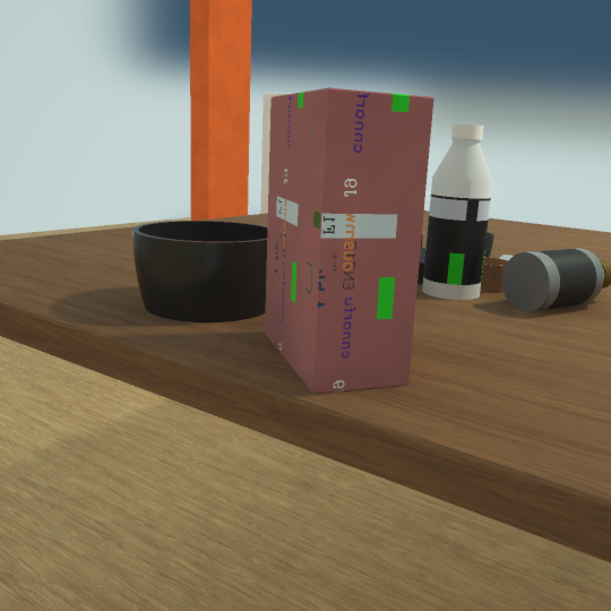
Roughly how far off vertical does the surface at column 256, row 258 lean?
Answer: 2°.
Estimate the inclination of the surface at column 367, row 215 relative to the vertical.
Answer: 0°.
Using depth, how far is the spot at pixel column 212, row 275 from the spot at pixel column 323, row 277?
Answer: 16 cm.
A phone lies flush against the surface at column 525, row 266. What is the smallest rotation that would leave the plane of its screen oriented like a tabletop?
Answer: 90°.
